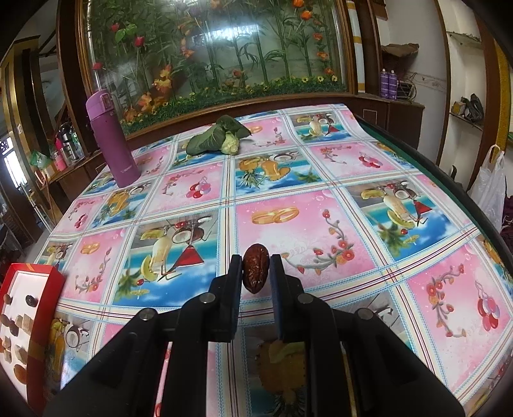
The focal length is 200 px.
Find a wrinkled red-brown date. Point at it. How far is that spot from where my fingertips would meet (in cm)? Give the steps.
Where the fingertips would meet: pixel (255, 266), depth ~ 12.9 cm
Wrinkled red-brown date: pixel (255, 261), depth ~ 11.7 cm
Forward = object depth - fingertip depth = 11.7 - 12.9 = -1.2 cm
Right of the fingertips ~ 0.0 cm
Down from the fingertips ~ -0.7 cm
Total distance = sqrt(forward**2 + right**2 + down**2) = sqrt((-1.2)**2 + 0.0**2 + (-0.7)**2) = 1.4 cm
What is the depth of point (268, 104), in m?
1.083
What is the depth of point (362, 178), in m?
0.257
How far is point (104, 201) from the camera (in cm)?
34.6
